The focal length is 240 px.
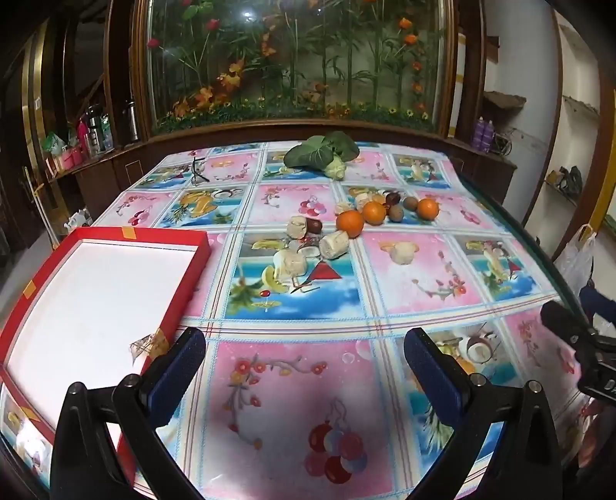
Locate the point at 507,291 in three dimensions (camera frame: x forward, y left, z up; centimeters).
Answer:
(20.4, -23.9, -3.7)

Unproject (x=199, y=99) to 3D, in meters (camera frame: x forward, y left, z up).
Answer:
(0.930, 0.549, 0.834)

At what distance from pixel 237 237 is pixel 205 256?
0.161ft

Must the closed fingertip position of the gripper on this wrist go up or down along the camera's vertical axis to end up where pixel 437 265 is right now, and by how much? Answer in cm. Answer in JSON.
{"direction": "up", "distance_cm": 2.9}

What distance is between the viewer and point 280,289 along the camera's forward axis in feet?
0.690

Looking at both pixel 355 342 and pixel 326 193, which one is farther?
pixel 326 193

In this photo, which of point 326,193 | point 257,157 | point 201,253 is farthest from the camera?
point 257,157

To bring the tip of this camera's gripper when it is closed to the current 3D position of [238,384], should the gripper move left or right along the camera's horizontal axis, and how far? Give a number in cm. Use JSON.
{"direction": "left", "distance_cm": 4.6}

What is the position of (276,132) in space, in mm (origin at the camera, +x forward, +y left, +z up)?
(1046, 142, 629)

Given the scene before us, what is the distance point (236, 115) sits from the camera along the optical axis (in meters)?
1.026

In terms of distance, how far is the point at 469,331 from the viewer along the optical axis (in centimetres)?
17.1

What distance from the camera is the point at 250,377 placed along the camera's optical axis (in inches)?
5.79

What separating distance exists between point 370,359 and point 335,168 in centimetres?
32.1

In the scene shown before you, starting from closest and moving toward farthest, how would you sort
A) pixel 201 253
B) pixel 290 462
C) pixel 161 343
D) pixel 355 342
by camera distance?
pixel 290 462, pixel 161 343, pixel 355 342, pixel 201 253

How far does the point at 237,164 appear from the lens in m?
0.448

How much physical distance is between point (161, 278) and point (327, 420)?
0.646ft

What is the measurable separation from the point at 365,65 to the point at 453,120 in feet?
2.168

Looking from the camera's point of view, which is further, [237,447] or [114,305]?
[114,305]

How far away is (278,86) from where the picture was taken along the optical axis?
3.180ft

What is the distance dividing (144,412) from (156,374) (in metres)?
0.017

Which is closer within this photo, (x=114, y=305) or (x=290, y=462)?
(x=290, y=462)

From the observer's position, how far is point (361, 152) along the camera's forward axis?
46.9 cm

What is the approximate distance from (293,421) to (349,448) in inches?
1.57

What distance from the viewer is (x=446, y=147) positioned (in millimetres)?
1048

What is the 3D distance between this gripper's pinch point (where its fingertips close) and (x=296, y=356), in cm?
4.7

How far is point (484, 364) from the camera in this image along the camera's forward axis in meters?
0.144

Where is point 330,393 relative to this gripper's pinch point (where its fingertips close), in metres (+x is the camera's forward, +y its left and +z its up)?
(0.010, -0.017, -0.054)
